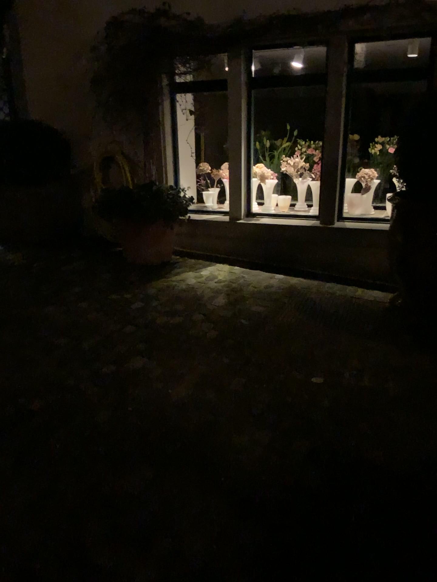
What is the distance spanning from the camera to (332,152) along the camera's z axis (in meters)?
3.88

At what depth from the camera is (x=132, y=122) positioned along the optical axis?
427 centimetres

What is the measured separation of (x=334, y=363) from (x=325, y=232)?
1.66m

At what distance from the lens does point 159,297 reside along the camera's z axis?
349 centimetres

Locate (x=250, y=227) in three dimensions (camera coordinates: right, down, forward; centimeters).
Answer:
(29, -51, 430)

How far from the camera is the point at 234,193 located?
14.2ft

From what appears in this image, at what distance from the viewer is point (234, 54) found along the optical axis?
154 inches

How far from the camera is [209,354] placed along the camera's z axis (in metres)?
2.71

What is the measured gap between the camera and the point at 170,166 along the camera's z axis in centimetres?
448

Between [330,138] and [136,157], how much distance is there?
1.79 metres

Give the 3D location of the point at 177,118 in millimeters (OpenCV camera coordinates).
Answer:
(-329, -1368, 3973)

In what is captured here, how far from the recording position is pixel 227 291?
3.66 meters

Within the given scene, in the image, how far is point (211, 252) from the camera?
443cm

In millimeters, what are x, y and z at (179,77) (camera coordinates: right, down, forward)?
(-303, -1668, 3887)
